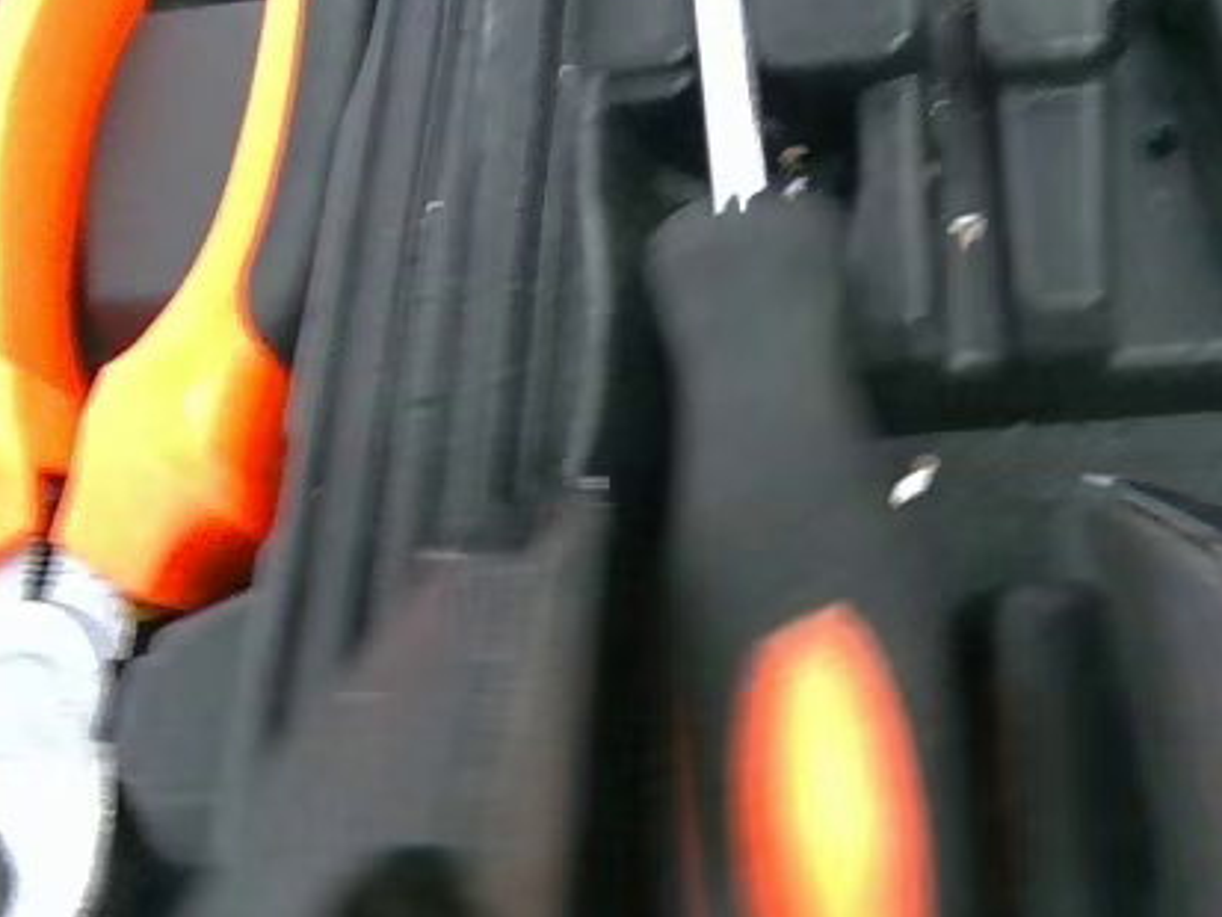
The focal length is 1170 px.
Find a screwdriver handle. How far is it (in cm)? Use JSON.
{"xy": [832, 891], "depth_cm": 8.0}
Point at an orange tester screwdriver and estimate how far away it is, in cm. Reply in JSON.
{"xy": [164, 457], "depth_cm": 10.6}
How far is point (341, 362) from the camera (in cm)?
10.5
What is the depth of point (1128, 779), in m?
0.090
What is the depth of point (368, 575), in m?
0.096
